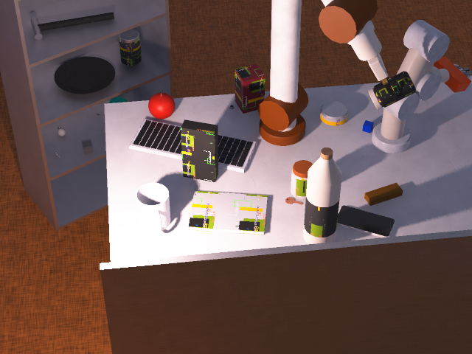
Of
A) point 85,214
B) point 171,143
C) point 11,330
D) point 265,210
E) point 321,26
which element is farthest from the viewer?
point 85,214

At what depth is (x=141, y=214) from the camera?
2657mm

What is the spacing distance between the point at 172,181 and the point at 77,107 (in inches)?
37.94

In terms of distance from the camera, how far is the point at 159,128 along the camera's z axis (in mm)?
2973

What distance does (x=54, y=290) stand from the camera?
3.751 metres

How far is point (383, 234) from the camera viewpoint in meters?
2.674

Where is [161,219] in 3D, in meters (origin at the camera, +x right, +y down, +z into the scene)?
(-0.203, 0.115, 2.661)

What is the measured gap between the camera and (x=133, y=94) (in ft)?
13.629

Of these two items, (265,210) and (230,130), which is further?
(230,130)

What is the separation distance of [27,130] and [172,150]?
3.358ft

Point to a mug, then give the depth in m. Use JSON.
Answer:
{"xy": [153, 207], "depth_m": 2.620}

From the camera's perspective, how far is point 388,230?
2684 millimetres

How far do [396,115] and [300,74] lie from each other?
193.6 cm

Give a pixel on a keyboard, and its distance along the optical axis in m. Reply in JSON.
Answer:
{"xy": [170, 144], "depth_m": 2.921}

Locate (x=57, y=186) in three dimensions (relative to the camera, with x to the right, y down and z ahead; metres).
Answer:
(-0.754, 0.039, 4.143)

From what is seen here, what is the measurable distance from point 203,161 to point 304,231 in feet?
1.174

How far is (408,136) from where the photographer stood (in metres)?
2.921

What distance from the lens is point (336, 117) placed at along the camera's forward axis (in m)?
2.985

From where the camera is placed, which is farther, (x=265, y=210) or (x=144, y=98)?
(x=144, y=98)
